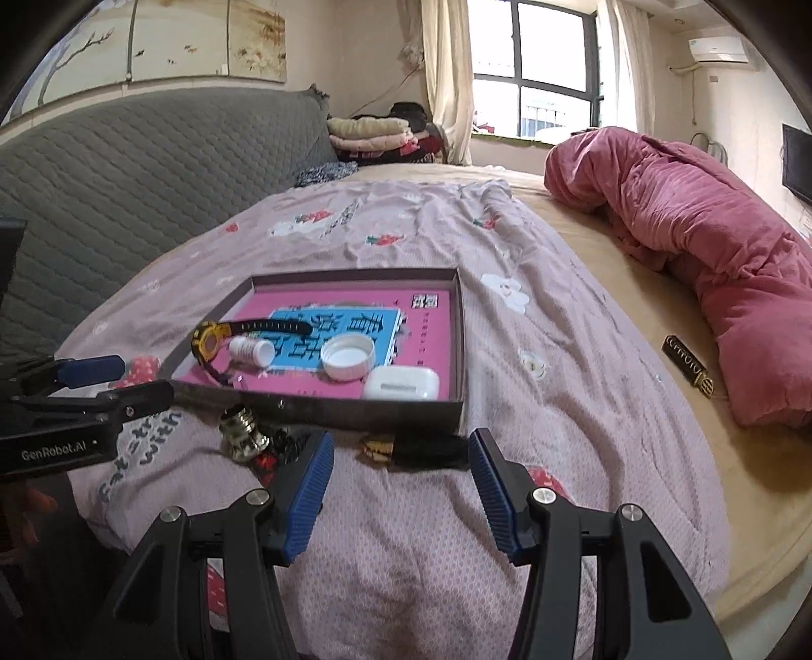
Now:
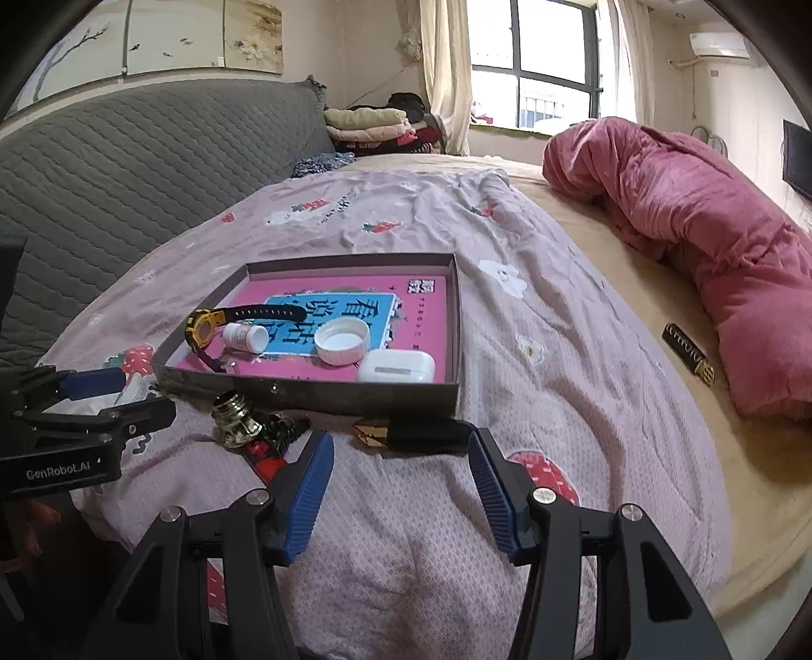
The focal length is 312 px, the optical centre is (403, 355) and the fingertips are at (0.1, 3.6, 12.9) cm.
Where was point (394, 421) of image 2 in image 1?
[399, 437]
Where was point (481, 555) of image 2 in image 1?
[483, 565]
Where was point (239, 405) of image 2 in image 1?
[247, 420]
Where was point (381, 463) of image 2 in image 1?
[387, 477]
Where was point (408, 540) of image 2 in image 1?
[413, 552]
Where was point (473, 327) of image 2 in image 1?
[476, 342]
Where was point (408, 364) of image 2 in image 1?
[413, 380]
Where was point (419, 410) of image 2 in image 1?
[424, 427]
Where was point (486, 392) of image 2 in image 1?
[489, 408]
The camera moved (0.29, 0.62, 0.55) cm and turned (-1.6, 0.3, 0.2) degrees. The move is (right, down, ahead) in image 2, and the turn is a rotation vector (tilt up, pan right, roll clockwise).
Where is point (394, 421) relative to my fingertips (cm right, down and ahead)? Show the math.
Match in image 1: (399, 437)
Lens distortion: small
Without the rotation = (399, 437) rotated by (1.6, -0.3, -0.2) degrees = (398, 428)
Shift in y = 428 - 421 = 7 px, too small to triangulate
Depth ≈ 21.4 cm
Right of the camera = (x - centre x) × depth / focal length = (394 - 403) × 21.4 / 312 = -0.6 cm
Down from the camera = (y - centre y) × depth / focal length = (421 - 355) × 21.4 / 312 = 4.5 cm
Offset = (right, down, depth) - fingertips = (-0.6, 4.5, 21.4) - (0.1, 3.6, 12.9) = (-0.7, 0.9, 8.5) cm
Is that point where the fingertips would close? no
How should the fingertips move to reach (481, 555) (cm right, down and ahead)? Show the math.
Match in image 1: (483, 565)
Lens distortion: too large to triangulate
Depth ≈ 15.0 cm
Right of the camera ≈ 4.5 cm
Down from the camera ≈ 11.5 cm
Offset = (right, down, depth) - fingertips = (4.5, 11.5, 15.0) - (0.1, 3.6, 12.9) = (4.4, 7.9, 2.1) cm
Is that point where the fingertips would close? no
